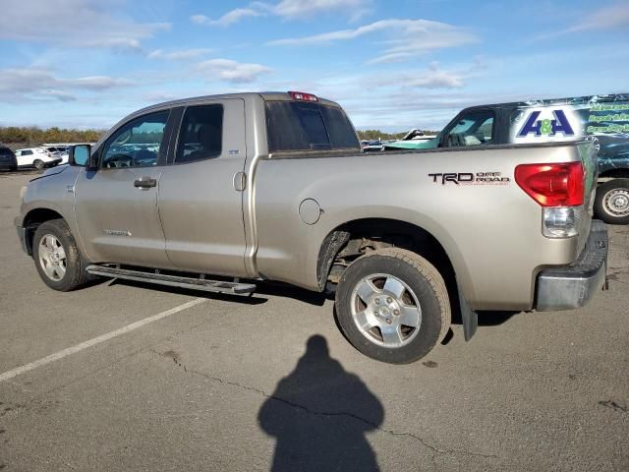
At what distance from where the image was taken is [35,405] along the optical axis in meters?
3.35

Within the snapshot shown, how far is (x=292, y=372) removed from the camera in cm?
373

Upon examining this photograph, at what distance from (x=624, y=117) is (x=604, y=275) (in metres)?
5.82

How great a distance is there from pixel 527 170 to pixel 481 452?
5.33ft

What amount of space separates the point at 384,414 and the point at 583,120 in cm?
725

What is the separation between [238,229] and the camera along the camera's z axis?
428 centimetres

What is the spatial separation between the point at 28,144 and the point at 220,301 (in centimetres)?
6169

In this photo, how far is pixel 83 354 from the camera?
4141mm

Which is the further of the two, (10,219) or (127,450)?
(10,219)

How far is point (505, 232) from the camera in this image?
320 centimetres

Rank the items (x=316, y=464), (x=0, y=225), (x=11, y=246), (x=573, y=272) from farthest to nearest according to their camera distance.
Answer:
1. (x=0, y=225)
2. (x=11, y=246)
3. (x=573, y=272)
4. (x=316, y=464)

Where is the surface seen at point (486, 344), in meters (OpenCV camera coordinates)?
(1.37, 0.86, 4.08)

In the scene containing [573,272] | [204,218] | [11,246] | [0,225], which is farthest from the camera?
[0,225]

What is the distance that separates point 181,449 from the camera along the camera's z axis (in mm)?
2826

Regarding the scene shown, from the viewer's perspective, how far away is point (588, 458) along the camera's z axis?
2609 mm

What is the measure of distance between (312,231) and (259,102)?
1.32 m

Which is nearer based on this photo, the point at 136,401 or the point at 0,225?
the point at 136,401

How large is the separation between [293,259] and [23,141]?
71647mm

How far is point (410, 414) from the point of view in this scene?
3.10 meters

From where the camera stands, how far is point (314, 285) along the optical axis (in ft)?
13.3

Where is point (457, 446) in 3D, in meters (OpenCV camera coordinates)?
(0.77, 1.13, 2.76)

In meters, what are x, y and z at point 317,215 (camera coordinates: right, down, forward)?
(0.03, -0.15, 3.86)

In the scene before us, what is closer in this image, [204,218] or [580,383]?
[580,383]
